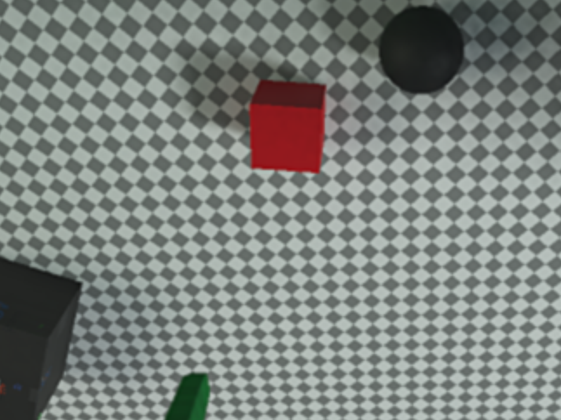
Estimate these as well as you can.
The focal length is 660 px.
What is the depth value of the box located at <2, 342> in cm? 38.8cm
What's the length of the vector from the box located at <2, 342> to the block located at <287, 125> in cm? 20.6cm
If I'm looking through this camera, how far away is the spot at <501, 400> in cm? 43.9cm
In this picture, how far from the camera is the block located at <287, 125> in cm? 32.0cm
